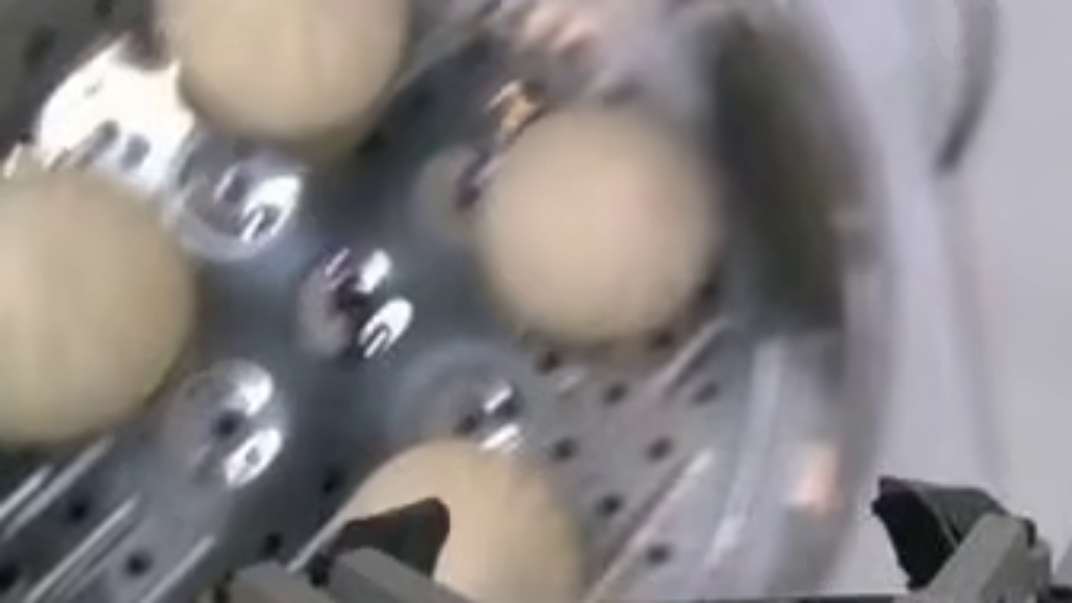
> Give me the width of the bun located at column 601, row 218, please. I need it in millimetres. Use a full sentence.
In reality, the bun located at column 601, row 218 is 71mm wide.
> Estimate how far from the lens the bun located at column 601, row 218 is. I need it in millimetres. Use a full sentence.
The camera sees the bun located at column 601, row 218 at a depth of 299mm.
